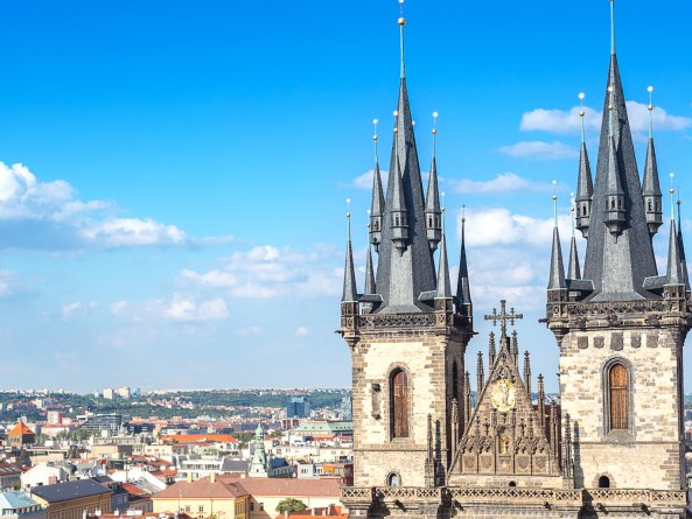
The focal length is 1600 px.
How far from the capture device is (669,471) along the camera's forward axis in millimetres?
65242

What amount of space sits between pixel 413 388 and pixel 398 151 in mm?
10867

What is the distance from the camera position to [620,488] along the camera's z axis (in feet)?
216

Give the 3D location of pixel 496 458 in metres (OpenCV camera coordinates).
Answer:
(6.37, 8.45, 67.86)

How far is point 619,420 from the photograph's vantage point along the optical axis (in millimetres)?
66276

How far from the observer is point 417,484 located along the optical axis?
69082mm

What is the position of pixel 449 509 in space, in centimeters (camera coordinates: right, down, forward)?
(444, 1067, 6848)

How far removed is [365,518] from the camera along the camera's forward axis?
2714 inches

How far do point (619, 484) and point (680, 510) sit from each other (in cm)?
269

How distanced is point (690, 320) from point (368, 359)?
45.7 feet

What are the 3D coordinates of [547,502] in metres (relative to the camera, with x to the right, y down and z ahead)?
(8.43, 10.14, 66.95)

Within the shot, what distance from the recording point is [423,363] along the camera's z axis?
69.2 metres

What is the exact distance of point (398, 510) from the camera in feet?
226

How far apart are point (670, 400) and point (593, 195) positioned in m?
9.46

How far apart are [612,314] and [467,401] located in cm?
764

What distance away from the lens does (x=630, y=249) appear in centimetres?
6706

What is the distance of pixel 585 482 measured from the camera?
218 ft

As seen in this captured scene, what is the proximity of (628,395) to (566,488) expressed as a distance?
457 cm
